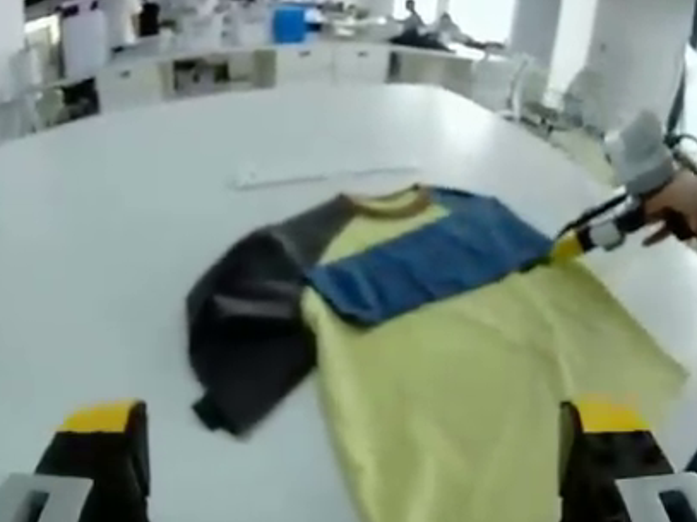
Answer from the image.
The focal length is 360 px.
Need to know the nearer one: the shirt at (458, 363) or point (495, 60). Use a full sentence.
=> Of the shirt at (458, 363) and point (495, 60), nearest the camera position is the shirt at (458, 363).
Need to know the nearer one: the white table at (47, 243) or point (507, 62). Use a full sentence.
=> Of the white table at (47, 243) and point (507, 62), nearest the camera position is the white table at (47, 243).
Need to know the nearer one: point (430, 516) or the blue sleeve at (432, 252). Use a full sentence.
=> Of point (430, 516) and the blue sleeve at (432, 252), nearest the camera position is point (430, 516).
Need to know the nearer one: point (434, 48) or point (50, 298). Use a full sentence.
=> Of point (434, 48) and point (50, 298), nearest the camera position is point (50, 298).
